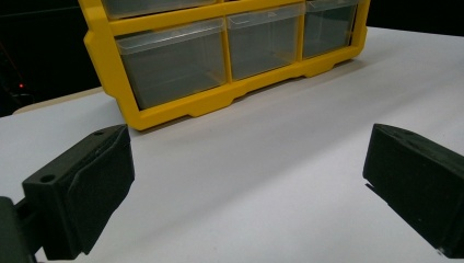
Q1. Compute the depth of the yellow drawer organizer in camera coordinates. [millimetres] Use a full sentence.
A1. From the lens, the yellow drawer organizer is about 275 millimetres away.

